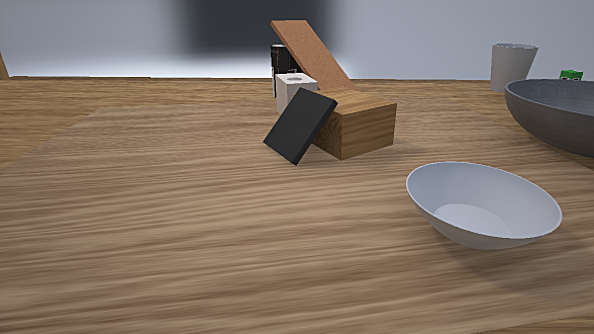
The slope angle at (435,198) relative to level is 44°.
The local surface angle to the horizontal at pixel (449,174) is 54°.
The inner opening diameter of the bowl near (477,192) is 0.09 meters.
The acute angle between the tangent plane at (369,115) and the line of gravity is 0°.
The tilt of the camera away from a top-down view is 63°.
